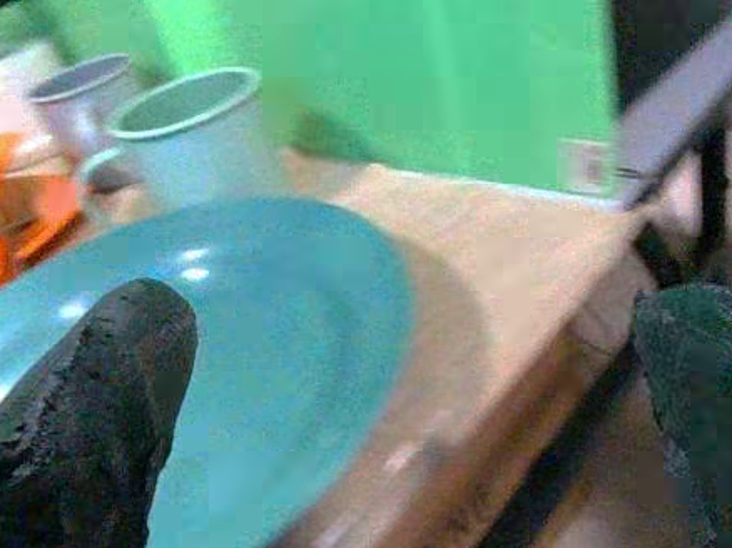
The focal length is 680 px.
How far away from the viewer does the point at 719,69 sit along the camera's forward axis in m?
0.390

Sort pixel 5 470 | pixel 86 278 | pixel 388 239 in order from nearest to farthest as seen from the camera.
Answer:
pixel 5 470
pixel 388 239
pixel 86 278

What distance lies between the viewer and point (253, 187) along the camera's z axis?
34.6 centimetres

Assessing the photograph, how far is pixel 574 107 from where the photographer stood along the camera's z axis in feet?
0.944

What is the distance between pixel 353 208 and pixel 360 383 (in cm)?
15.9

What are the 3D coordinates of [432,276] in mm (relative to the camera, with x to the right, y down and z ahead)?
(29, 1, 294)

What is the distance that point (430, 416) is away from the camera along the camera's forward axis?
0.753ft

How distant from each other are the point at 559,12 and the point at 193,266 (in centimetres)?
19.7

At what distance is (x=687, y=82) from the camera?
37.6 centimetres

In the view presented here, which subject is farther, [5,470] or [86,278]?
[86,278]

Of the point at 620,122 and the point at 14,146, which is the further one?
the point at 14,146

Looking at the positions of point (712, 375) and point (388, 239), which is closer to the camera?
point (712, 375)

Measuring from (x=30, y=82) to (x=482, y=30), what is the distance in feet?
1.391

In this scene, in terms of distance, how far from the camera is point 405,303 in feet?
0.773

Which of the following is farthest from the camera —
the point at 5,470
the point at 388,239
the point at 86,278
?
the point at 86,278

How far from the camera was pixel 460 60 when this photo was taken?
0.312 meters

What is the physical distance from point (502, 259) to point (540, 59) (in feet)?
0.285

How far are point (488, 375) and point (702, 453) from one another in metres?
0.156

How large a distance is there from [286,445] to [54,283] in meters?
0.168

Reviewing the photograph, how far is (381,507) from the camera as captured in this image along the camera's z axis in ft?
0.675

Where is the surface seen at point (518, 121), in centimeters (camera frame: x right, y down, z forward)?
(7.1, -7.0, 30.9)

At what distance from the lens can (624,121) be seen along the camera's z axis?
1.123 feet

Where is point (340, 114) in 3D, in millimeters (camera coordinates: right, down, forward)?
(-15, -92, 389)
